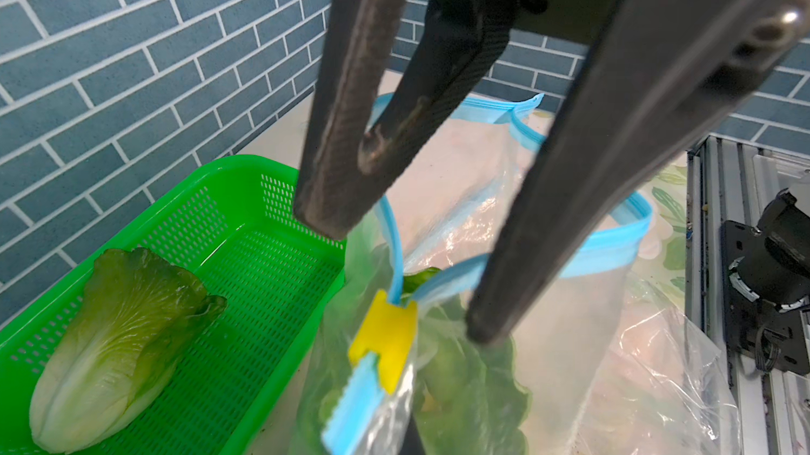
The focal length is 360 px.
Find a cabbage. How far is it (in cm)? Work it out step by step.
Pixel: (145, 311)
Edge pixels: (69, 324), (159, 393)
Span in the image = sqrt((159 - 69)^2 + (393 - 324)^2) = 113 px
True span: about 10.2 cm
Depth = focal length * true span / span in the image = 360 * 10.2 / 113 = 32.5 cm
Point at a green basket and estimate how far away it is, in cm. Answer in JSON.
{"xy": [221, 225], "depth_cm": 50.1}
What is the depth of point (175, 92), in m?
0.526
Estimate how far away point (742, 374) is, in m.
0.397
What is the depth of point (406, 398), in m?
0.080
